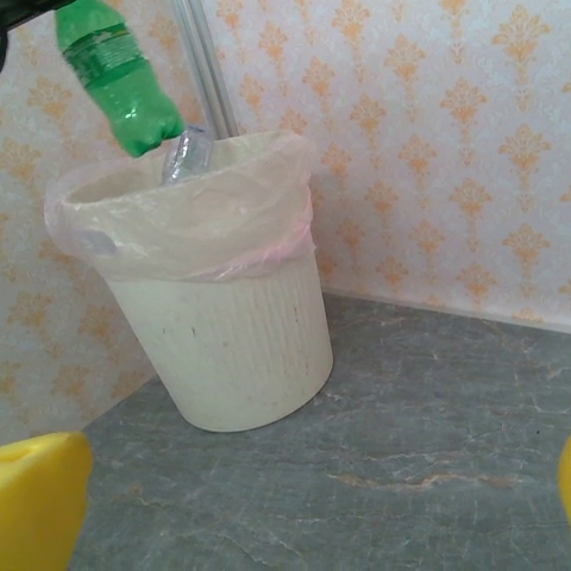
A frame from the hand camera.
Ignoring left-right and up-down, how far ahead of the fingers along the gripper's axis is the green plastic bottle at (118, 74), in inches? 11.8 in
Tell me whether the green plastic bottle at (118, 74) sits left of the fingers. yes
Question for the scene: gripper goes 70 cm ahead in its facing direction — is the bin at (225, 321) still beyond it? no
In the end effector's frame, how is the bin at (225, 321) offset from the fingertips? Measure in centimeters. 10.2 cm to the left, 17.2 cm down, 34.0 cm forward
